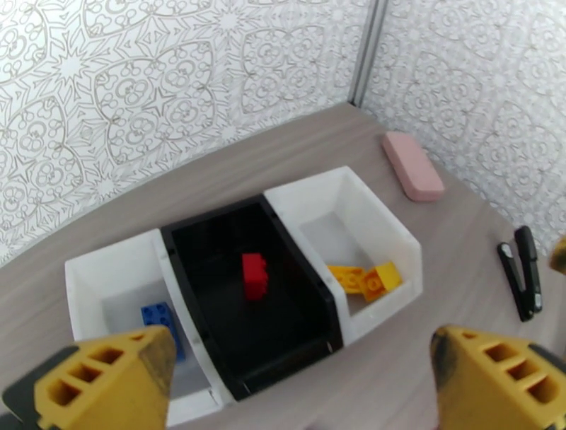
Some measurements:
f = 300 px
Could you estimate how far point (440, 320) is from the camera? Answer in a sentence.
Point (440, 320) appears at a camera distance of 32.1 centimeters.
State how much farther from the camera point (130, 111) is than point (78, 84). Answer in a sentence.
The additional distance from the camera to point (130, 111), beyond point (78, 84), is 8.6 centimeters.
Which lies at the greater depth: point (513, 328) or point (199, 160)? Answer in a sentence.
In this photo, of point (513, 328) and point (199, 160), the more distant one is point (199, 160).
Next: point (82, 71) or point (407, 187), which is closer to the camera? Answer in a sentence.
When point (82, 71) and point (407, 187) are compared by distance to the camera, the closer is point (82, 71).
